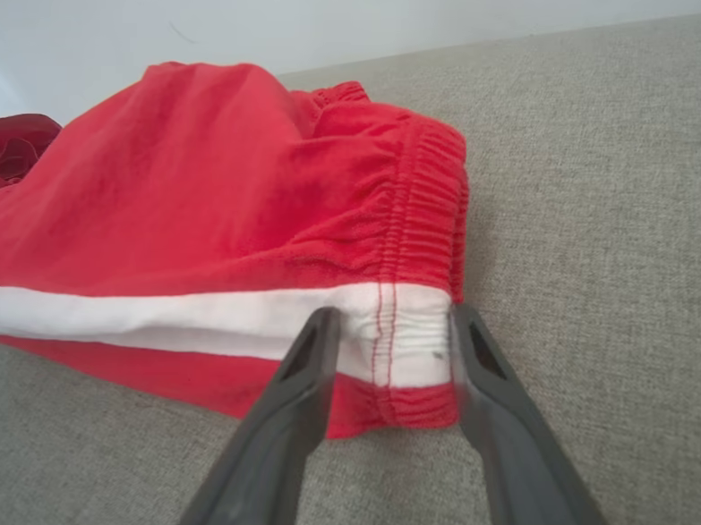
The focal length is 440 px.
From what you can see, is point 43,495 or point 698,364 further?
point 43,495

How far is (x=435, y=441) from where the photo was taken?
4.17 inches

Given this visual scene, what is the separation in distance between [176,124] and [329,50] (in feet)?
1.343

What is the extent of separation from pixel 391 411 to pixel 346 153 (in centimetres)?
7.6

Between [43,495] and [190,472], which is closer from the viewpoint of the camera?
[190,472]

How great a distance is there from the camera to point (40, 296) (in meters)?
0.170

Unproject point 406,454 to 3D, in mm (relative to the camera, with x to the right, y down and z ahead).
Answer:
(14, 49, 107)

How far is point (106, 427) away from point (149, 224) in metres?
0.076

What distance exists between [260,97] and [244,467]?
142mm

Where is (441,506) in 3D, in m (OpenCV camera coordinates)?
(0.021, 0.057, 0.095)

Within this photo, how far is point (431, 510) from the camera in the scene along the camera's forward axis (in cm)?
9.6

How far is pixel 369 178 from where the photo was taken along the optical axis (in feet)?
0.430

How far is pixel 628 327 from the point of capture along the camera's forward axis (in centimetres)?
10.2

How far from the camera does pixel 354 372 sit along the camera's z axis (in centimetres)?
11.2

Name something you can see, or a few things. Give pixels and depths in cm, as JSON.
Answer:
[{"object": "shorts", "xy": [195, 183], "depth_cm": 17.4}]

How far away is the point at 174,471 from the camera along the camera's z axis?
0.139 meters

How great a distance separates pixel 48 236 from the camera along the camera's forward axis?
7.42 inches

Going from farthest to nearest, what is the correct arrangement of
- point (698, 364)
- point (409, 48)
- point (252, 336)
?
point (409, 48), point (252, 336), point (698, 364)
